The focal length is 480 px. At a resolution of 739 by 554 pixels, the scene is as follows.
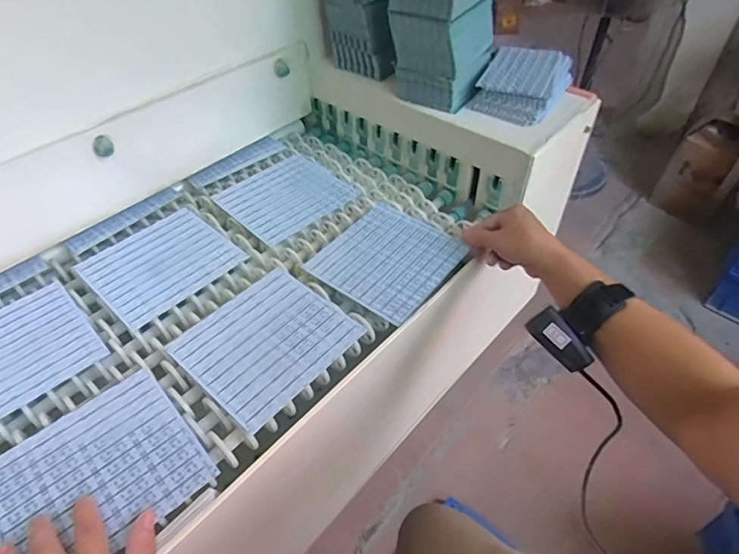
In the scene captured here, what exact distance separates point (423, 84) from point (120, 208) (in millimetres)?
449

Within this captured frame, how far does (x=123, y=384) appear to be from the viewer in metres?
0.48

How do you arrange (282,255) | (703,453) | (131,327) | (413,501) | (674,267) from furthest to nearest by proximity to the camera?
(674,267), (413,501), (282,255), (131,327), (703,453)

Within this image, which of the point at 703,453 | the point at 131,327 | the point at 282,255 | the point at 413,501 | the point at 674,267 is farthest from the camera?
the point at 674,267

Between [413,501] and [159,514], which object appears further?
[413,501]

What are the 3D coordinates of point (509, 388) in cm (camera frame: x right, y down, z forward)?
(43.9, 35.1, 152.2)

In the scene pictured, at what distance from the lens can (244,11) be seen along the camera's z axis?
2.289 feet

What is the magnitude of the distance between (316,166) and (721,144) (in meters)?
2.05

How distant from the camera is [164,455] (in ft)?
1.42

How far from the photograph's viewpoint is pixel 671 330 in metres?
0.46

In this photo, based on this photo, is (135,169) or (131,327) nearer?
(131,327)

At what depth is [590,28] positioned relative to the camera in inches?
85.57

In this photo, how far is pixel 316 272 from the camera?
0.59 metres

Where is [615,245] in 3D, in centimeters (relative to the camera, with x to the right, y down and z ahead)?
(107.1, -13.7, 211.1)

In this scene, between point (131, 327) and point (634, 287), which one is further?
point (634, 287)

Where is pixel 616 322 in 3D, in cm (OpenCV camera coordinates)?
(24.6, 4.5, 48.3)

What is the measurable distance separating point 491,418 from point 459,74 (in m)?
1.13

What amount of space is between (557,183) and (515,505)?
97.9cm

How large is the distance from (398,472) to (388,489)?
0.05 meters

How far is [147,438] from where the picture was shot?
44.5cm

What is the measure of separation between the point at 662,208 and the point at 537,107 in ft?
6.29

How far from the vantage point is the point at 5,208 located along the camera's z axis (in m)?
0.57

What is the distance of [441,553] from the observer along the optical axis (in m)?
0.67
